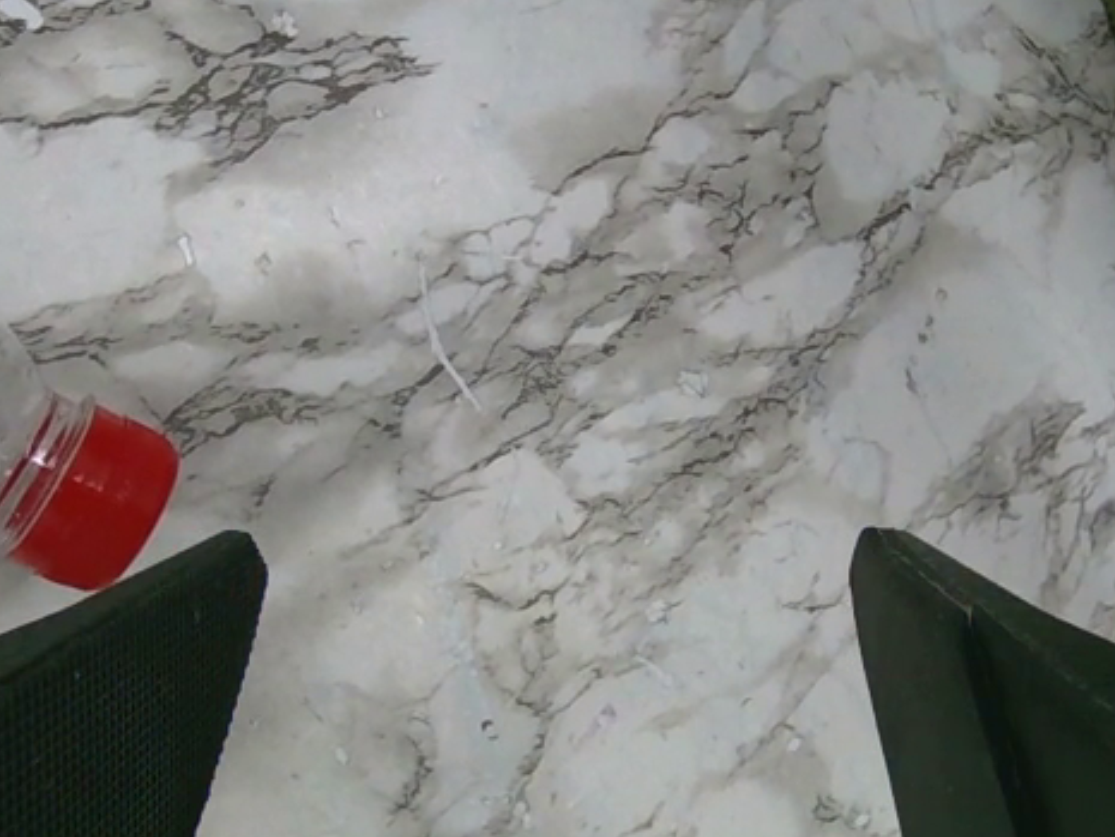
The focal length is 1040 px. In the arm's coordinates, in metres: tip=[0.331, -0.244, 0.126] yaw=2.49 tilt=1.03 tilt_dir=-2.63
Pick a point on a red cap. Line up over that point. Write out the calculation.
Red cap: at (89, 528)
Where the gripper would land: (296, 513)
Gap right in the image: about -0.050 m
Gap up in the image: about 0.002 m
Image right, in the arm's axes = (cos(yaw), sin(yaw)) = (cos(2.49), sin(2.49)) = (-0.795, 0.606)
Image up, in the arm's axes = (-sin(yaw), cos(yaw)) = (-0.606, -0.795)
Move = gap right * image right + gap up * image up = -0.050 * (-0.795, 0.606) + 0.002 * (-0.606, -0.795) = (0.039, -0.032) m
Goal = tip + move = (0.331, -0.244) + (0.039, -0.032) = (0.370, -0.276) m
Distance to move = sqrt(0.039^2 + (-0.032)^2) = 0.050 m
Already lined up (within 0.02 m)? 0.050 >= 0.02, so no
